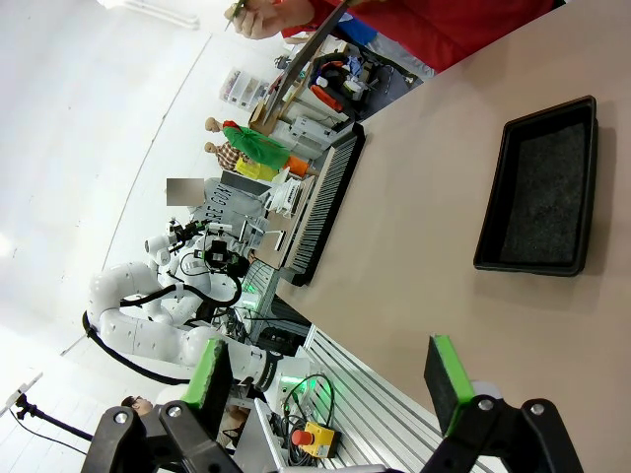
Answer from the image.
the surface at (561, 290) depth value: 0.27 m
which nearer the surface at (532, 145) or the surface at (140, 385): the surface at (532, 145)
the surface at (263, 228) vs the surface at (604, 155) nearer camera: the surface at (604, 155)
